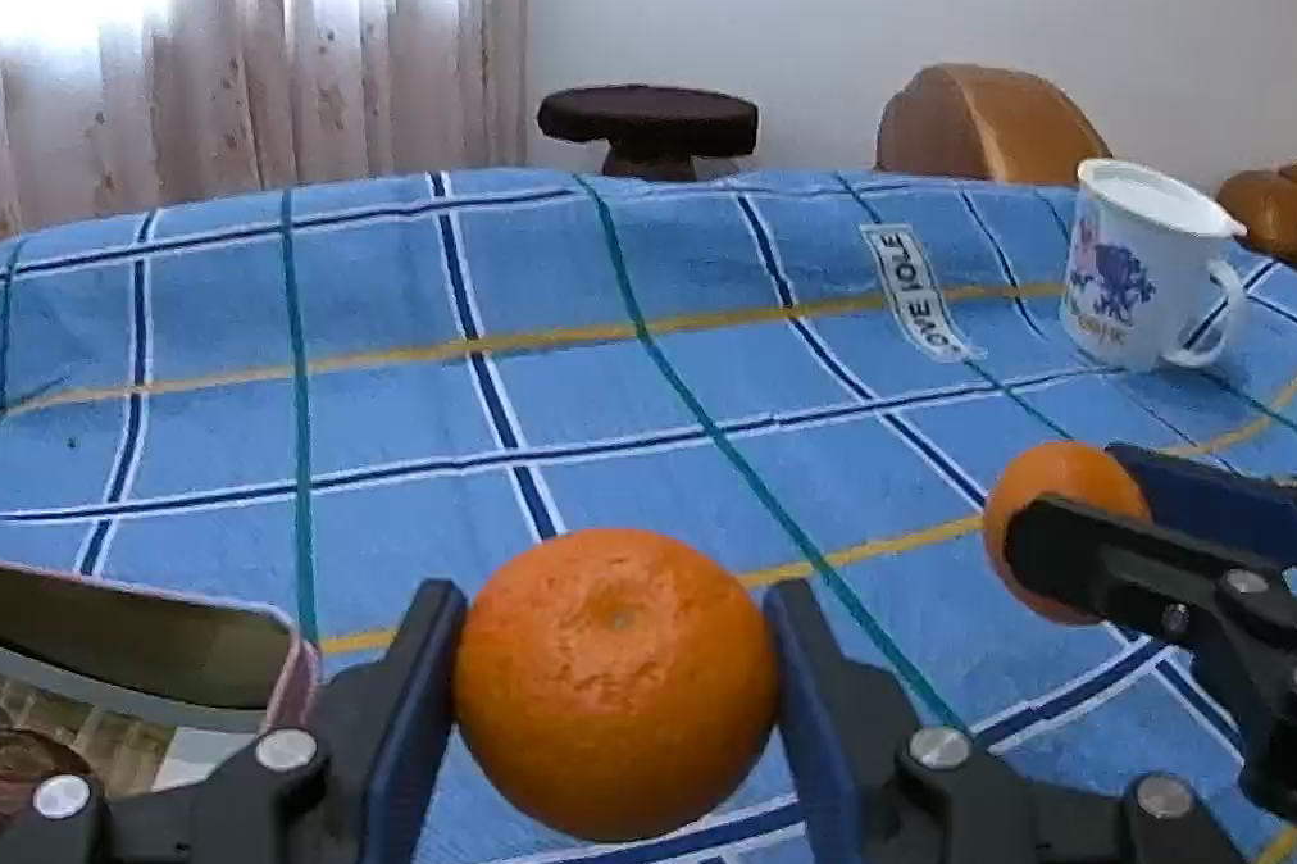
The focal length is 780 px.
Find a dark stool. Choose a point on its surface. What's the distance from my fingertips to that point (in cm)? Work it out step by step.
Where the fingertips would meet: pixel (611, 605), depth ≈ 13.1 cm
Dark stool: pixel (652, 128), depth ≈ 192.9 cm
Forward = object depth - fingertip depth = 192.9 - 13.1 = 179.8 cm
Right of the fingertips ≈ 10.2 cm
Down from the fingertips ≈ -73.4 cm
Total distance = √(forward² + right² + down²) = √(179.8² + 10.2² + (-73.4)²) = 194.5 cm
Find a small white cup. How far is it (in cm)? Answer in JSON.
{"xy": [1151, 239], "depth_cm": 32.8}
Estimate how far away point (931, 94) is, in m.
1.479
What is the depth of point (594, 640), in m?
0.097
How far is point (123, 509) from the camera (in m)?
0.244
